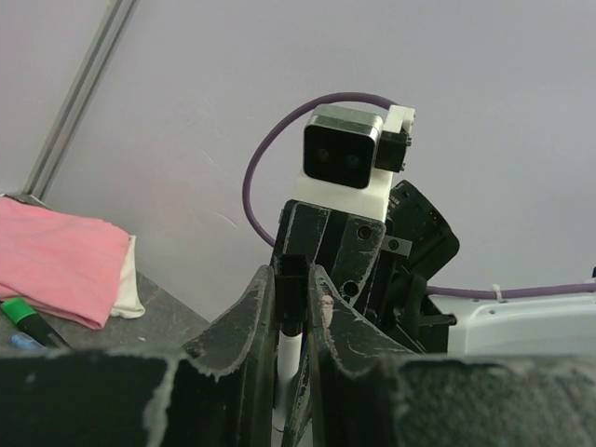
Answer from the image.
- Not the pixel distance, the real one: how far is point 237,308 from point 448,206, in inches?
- I get 24.2 in.
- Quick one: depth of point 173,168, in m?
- Depth: 0.743 m.
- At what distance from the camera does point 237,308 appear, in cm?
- Approximately 10.1 cm.
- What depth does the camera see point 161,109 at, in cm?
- Approximately 73.4 cm.
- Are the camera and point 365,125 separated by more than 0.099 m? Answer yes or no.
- Yes
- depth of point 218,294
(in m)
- Roughly 0.752 m from the viewpoint.
